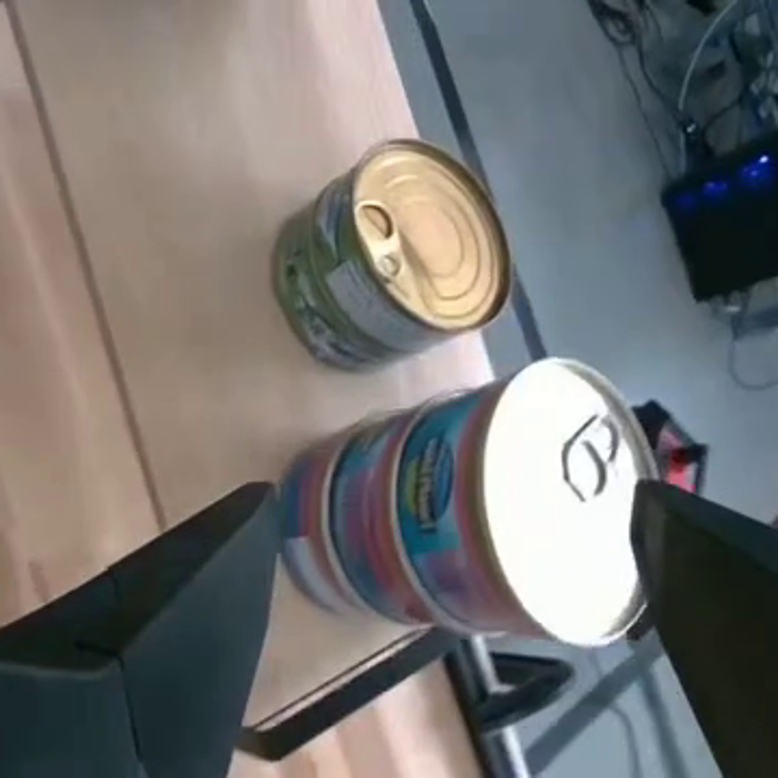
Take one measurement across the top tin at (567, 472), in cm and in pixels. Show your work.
True size ≈ 8.6 cm
Edges: (551, 637), (578, 364)
Size in pixels = √((578 - 551)² + (637 - 364)²) = 274 px
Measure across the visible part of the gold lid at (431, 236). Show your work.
True size ≈ 8.3 cm
Edges: (399, 141), (462, 329)
Size in pixels = √((462 - 399)² + (329 - 141)²) = 198 px
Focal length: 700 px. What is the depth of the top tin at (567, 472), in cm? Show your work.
Distance from the camera = focal length · true size / size in pixels = 700 · 8.6 / 274 = 22.0 cm
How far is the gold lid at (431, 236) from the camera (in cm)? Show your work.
Distance from the camera = focal length · true size / size in pixels = 700 · 8.3 / 198 = 29.3 cm
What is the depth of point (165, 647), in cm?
6.6
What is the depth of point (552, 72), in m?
2.396
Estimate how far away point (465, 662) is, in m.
0.504
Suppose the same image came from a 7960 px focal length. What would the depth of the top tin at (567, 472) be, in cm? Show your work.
Distance from the camera = focal length · true size / size in pixels = 7960 · 8.6 / 274 = 249.8 cm
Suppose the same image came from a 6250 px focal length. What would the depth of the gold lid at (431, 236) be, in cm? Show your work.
Distance from the camera = focal length · true size / size in pixels = 6250 · 8.3 / 198 = 262.0 cm
